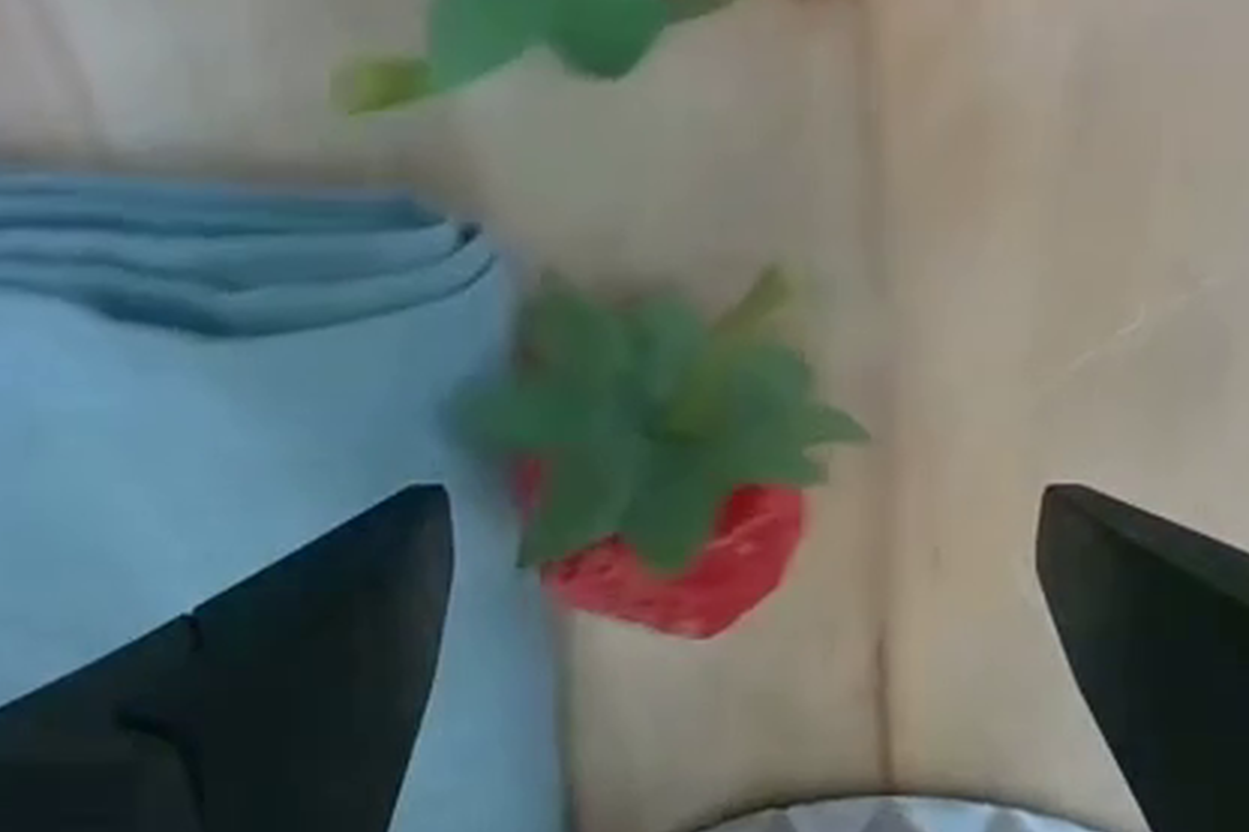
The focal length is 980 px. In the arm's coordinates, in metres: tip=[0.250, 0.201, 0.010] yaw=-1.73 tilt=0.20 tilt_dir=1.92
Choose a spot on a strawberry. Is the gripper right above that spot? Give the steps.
Strawberry: at (662, 500)
Going straight down, the gripper lands at: (776, 524)
Gap right in the image ≈ -0.011 m
Gap up in the image ≈ 0.007 m
Image right, in the arm's axes = (cos(yaw), sin(yaw)) = (cos(-1.73), sin(-1.73)) = (-0.159, -0.987)
Image up, in the arm's axes = (-sin(yaw), cos(yaw)) = (0.987, -0.159)
Move = gap right · image right + gap up · image up = -0.011 · (-0.159, -0.987) + 0.007 · (0.987, -0.159) = (0.009, 0.010) m
Goal = tip + move = (0.250, 0.201) + (0.009, 0.010) = (0.259, 0.211) m
Distance to move = √(0.009² + 0.010²) = 0.013 m
Lined up (within 0.02 m)? 0.013 < 0.02, so yes
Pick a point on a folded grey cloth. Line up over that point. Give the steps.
Folded grey cloth: at (55, 425)
Going straight down, the gripper lands at: (776, 524)
Gap right in the image ≈ -0.080 m
Gap up in the image ≈ 0.011 m
Image right, in the arm's axes = (cos(yaw), sin(yaw)) = (cos(-1.73), sin(-1.73)) = (-0.159, -0.987)
Image up, in the arm's axes = (-sin(yaw), cos(yaw)) = (0.987, -0.159)
Move = gap right · image right + gap up · image up = -0.080 · (-0.159, -0.987) + 0.011 · (0.987, -0.159) = (0.024, 0.077) m
Goal = tip + move = (0.250, 0.201) + (0.024, 0.077) = (0.274, 0.278) m
Distance to move = √(0.024² + 0.077²) = 0.081 m
Lined up already (within 0.02 m)? 0.081 ≥ 0.02, so no
